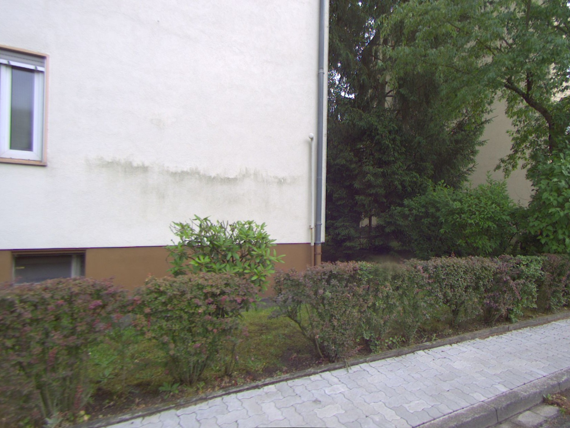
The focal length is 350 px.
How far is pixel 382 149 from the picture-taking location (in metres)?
9.89

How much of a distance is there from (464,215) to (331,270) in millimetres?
3454

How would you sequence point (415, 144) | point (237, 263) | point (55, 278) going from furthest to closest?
1. point (415, 144)
2. point (55, 278)
3. point (237, 263)

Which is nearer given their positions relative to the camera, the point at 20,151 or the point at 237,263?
the point at 237,263

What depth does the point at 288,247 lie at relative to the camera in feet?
21.0

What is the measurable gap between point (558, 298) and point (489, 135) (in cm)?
1351

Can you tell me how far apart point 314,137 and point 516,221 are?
16.0ft

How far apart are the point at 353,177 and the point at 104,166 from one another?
7.20m

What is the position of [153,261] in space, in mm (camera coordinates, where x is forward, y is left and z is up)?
(5301, 1971, -680)

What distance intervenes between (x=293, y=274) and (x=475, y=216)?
128 inches

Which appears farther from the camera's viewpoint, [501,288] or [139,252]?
[139,252]

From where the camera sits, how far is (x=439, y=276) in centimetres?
399

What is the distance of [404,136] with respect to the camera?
10724mm

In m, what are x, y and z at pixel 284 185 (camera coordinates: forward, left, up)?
(6.34, 0.01, 0.49)

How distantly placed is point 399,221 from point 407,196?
1.11 metres

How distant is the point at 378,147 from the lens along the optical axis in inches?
392

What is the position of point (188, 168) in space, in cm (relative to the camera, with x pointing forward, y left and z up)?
(551, 149, 68)

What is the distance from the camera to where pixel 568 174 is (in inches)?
216

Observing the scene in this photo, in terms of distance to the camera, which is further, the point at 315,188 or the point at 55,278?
the point at 55,278

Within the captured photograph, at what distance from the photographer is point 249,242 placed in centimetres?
378

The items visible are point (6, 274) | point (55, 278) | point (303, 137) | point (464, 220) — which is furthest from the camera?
point (55, 278)

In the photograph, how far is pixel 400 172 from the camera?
9.80 metres

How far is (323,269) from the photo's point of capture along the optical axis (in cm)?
862
